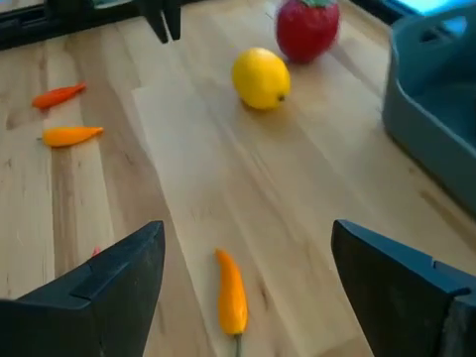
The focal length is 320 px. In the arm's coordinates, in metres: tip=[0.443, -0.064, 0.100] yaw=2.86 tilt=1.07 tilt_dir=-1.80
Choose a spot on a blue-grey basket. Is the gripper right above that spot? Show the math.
Blue-grey basket: pixel (446, 58)
Going straight down, the gripper lands at: (257, 327)
Error right in the picture ~ 0.179 m
Error up in the picture ~ 0.206 m
Picture right, in the arm's axes = (cos(yaw), sin(yaw)) = (cos(2.86), sin(2.86)) = (-0.961, 0.278)
Picture up, in the arm's axes = (-sin(yaw), cos(yaw)) = (-0.278, -0.961)
Move = error right * picture right + error up * picture up = 0.179 * (-0.961, 0.278) + 0.206 * (-0.278, -0.961) = (-0.229, -0.148) m
Goal = tip + move = (0.443, -0.064) + (-0.229, -0.148) = (0.214, -0.212) m
Length of the move = sqrt((-0.229)**2 + (-0.148)**2) = 0.273 m
Lined up (within 0.02 m)? 0.273 >= 0.02, so no
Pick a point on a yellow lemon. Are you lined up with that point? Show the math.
Yellow lemon: pixel (261, 78)
Going straight down, the gripper lands at: (257, 327)
Error right in the picture ~ 0.016 m
Error up in the picture ~ 0.195 m
Picture right, in the arm's axes = (cos(yaw), sin(yaw)) = (cos(2.86), sin(2.86)) = (-0.961, 0.278)
Picture up, in the arm's axes = (-sin(yaw), cos(yaw)) = (-0.278, -0.961)
Move = error right * picture right + error up * picture up = 0.016 * (-0.961, 0.278) + 0.195 * (-0.278, -0.961) = (-0.070, -0.183) m
Goal = tip + move = (0.443, -0.064) + (-0.070, -0.183) = (0.373, -0.247) m
Length of the move = sqrt((-0.070)**2 + (-0.183)**2) = 0.196 m
Lined up (within 0.02 m)? 0.196 >= 0.02, so no
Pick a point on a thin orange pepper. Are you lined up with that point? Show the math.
Thin orange pepper: pixel (232, 297)
Going straight down, the gripper lands at: (257, 327)
Error right in the picture ~ -0.014 m
Error up in the picture ~ 0.015 m
Picture right, in the arm's axes = (cos(yaw), sin(yaw)) = (cos(2.86), sin(2.86)) = (-0.961, 0.278)
Picture up, in the arm's axes = (-sin(yaw), cos(yaw)) = (-0.278, -0.961)
Move = error right * picture right + error up * picture up = -0.014 * (-0.961, 0.278) + 0.015 * (-0.278, -0.961) = (0.009, -0.018) m
Goal = tip + move = (0.443, -0.064) + (0.009, -0.018) = (0.452, -0.082) m
Length of the move = sqrt(0.009**2 + (-0.018)**2) = 0.02012 m
Lined up (within 0.02 m)? 0.02012 >= 0.02, so no
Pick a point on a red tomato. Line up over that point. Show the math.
Red tomato: pixel (307, 20)
Going straight down, the gripper lands at: (257, 327)
Error right in the picture ~ 0.066 m
Error up in the picture ~ 0.261 m
Picture right, in the arm's axes = (cos(yaw), sin(yaw)) = (cos(2.86), sin(2.86)) = (-0.961, 0.278)
Picture up, in the arm's axes = (-sin(yaw), cos(yaw)) = (-0.278, -0.961)
Move = error right * picture right + error up * picture up = 0.066 * (-0.961, 0.278) + 0.261 * (-0.278, -0.961) = (-0.136, -0.232) m
Goal = tip + move = (0.443, -0.064) + (-0.136, -0.232) = (0.307, -0.296) m
Length of the move = sqrt((-0.136)**2 + (-0.232)**2) = 0.269 m
Already lined up (within 0.02 m)? 0.269 >= 0.02, so no
